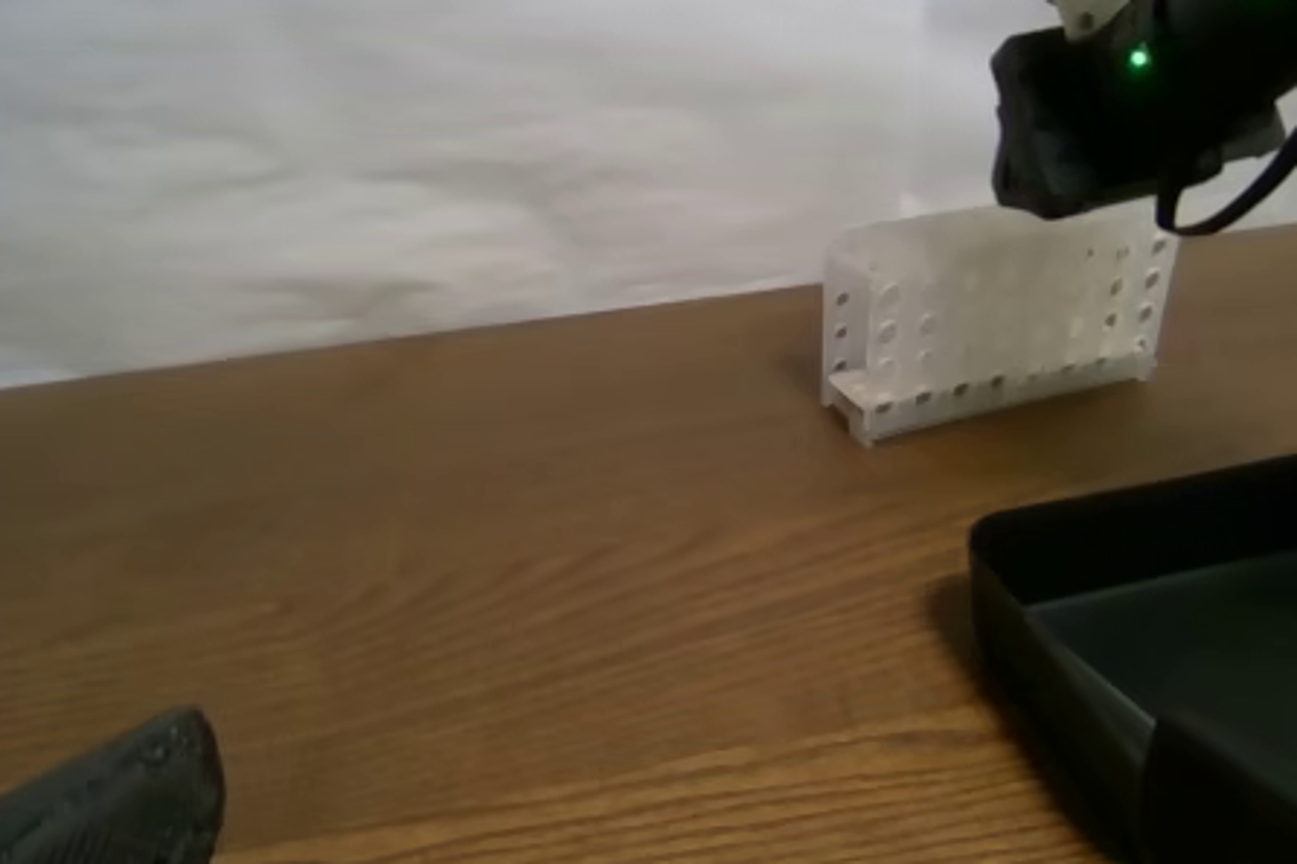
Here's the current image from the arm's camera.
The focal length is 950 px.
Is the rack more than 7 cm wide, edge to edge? Yes
